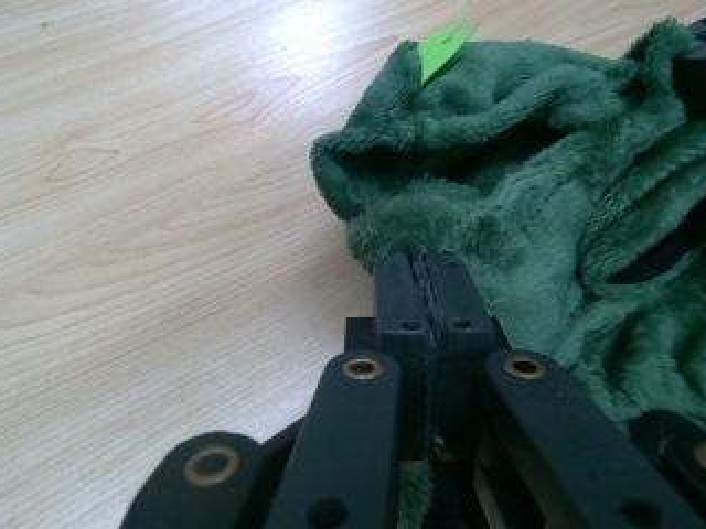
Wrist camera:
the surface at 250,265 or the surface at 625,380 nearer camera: The surface at 625,380
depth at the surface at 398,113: 147mm
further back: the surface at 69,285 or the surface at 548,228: The surface at 69,285
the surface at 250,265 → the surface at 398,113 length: 89mm
